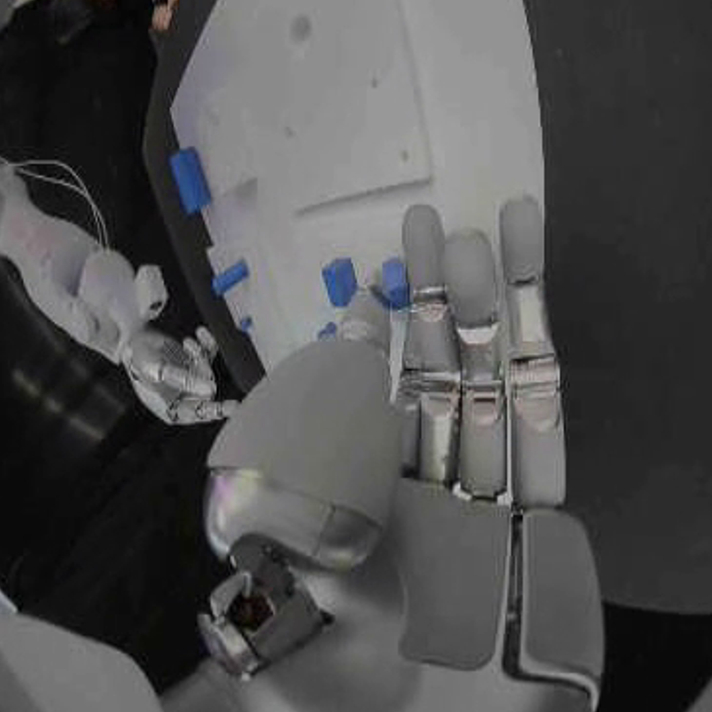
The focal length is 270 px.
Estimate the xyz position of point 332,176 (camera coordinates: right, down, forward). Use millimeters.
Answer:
(-14, -82, 136)

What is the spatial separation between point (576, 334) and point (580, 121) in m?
0.08

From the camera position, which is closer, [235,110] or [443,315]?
[443,315]

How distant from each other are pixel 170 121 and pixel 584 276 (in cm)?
50.4

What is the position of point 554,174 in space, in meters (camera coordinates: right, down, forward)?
(0.083, -0.059, 0.079)

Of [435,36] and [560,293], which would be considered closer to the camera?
[435,36]

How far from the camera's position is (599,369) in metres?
0.10

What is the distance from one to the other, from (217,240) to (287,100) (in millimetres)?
239

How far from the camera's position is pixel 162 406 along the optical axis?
0.917ft

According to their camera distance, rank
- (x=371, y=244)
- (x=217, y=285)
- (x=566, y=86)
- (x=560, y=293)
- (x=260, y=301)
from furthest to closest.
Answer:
1. (x=260, y=301)
2. (x=217, y=285)
3. (x=371, y=244)
4. (x=560, y=293)
5. (x=566, y=86)

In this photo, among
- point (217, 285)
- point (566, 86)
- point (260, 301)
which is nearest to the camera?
point (566, 86)

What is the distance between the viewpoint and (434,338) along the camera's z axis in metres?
0.10

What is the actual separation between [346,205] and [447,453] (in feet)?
0.41

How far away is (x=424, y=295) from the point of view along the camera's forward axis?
10.1cm

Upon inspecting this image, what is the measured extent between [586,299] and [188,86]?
14.71 inches

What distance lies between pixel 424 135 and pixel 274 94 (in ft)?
0.36

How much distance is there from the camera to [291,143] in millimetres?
142

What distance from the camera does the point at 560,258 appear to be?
9.4 cm

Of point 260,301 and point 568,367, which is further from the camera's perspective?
point 260,301

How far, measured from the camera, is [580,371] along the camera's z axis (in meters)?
0.11

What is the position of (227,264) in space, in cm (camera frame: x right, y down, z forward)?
(-16.3, -8.9, 30.0)

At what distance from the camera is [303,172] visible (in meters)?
0.15

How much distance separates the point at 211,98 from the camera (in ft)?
0.48
